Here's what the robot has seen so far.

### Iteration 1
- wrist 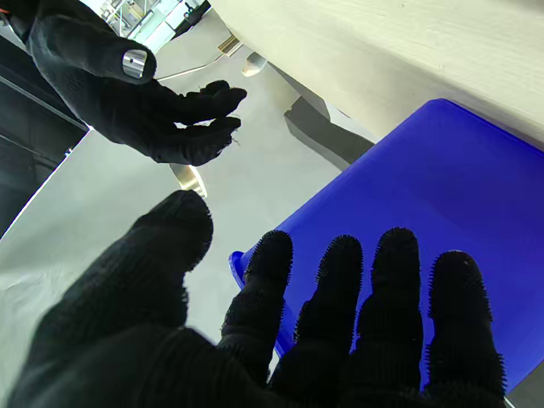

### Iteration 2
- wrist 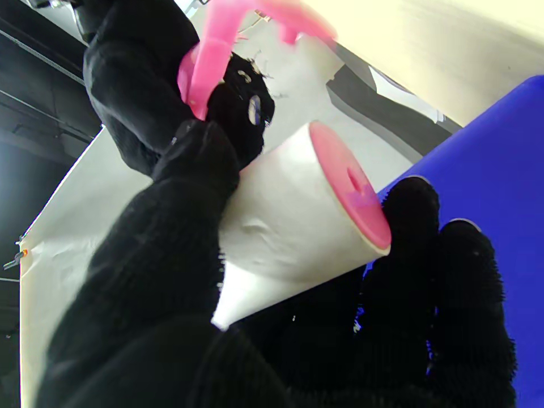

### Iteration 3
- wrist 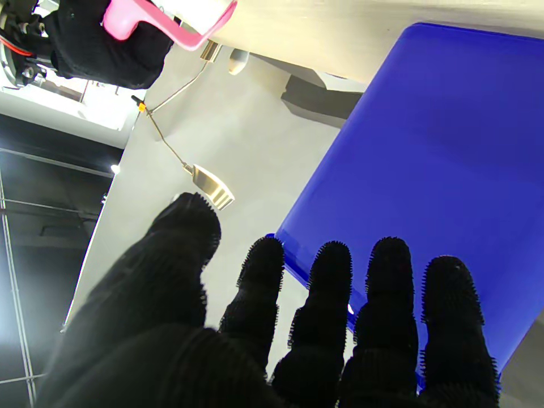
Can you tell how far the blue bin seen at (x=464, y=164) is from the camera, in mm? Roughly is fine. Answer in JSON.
{"value_mm": 217}
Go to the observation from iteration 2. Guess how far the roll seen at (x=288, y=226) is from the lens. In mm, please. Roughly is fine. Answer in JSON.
{"value_mm": 92}
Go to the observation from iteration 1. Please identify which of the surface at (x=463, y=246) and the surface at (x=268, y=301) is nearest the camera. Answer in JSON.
{"value": "surface at (x=268, y=301)"}
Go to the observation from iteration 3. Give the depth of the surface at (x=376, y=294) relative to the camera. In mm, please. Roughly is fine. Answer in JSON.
{"value_mm": 121}
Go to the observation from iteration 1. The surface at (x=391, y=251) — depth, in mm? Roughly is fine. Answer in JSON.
{"value_mm": 122}
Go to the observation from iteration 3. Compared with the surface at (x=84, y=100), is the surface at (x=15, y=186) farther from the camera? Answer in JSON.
{"value": false}
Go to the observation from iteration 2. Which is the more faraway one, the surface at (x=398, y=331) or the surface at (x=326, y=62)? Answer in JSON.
{"value": "surface at (x=326, y=62)"}
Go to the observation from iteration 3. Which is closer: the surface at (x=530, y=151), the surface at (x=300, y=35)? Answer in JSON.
{"value": "surface at (x=530, y=151)"}
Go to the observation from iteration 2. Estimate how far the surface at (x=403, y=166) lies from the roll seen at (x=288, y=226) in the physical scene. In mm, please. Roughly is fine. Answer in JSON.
{"value_mm": 571}
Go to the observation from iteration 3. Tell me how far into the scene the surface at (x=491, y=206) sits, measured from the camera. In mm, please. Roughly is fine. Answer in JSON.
{"value_mm": 201}
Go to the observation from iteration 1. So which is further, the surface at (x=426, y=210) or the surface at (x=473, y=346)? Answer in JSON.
{"value": "surface at (x=426, y=210)"}
